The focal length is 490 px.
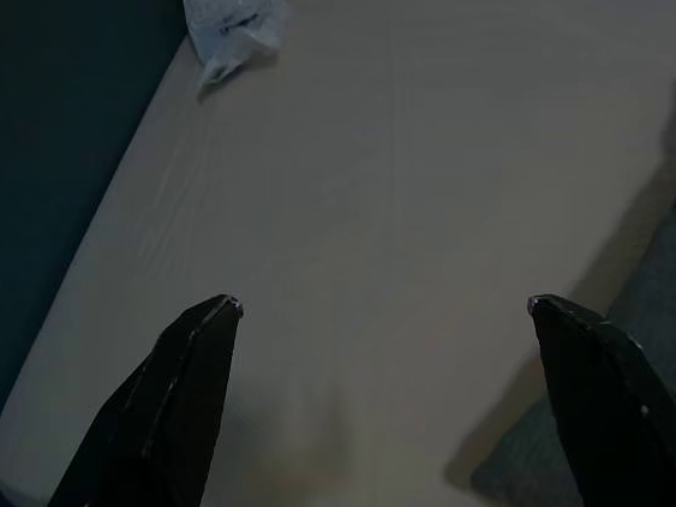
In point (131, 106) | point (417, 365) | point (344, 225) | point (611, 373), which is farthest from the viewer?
point (131, 106)

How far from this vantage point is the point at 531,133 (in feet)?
1.458

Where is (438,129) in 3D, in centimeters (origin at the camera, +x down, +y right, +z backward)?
(-12.3, 10.1, -48.3)

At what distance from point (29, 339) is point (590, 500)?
538 mm

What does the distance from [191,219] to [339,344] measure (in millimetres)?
230

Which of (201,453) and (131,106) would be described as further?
(131,106)

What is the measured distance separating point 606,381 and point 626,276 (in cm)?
30.7

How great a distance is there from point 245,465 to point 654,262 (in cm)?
30.0

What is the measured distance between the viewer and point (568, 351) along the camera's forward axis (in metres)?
0.092

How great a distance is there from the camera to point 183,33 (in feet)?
2.400

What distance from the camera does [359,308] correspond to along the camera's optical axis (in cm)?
39.6

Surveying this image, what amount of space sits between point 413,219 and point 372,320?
101mm

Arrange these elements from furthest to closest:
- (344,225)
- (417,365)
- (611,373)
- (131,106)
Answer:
1. (131,106)
2. (344,225)
3. (417,365)
4. (611,373)

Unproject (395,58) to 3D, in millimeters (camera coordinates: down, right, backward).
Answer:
(-229, 68, -572)

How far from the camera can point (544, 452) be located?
24.6cm

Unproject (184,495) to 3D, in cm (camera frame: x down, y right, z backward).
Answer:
(3.8, -2.4, -7.7)

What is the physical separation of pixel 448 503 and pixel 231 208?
341 millimetres

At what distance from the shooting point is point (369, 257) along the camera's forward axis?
0.421 metres

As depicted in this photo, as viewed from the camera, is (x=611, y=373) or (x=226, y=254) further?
(x=226, y=254)

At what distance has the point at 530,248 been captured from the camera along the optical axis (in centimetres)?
37.8

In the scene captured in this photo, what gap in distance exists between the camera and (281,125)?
0.562 metres

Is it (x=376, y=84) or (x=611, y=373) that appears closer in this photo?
(x=611, y=373)

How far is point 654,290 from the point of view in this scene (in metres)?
0.257
